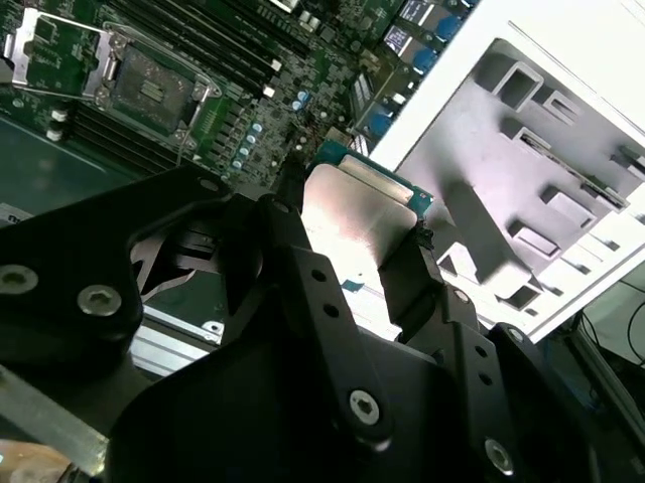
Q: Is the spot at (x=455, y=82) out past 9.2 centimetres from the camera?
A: yes
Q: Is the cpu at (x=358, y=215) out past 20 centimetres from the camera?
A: no
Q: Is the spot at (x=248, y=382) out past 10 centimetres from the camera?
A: no
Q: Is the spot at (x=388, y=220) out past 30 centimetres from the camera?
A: no
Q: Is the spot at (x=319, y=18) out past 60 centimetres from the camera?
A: no
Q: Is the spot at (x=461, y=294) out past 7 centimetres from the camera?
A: yes
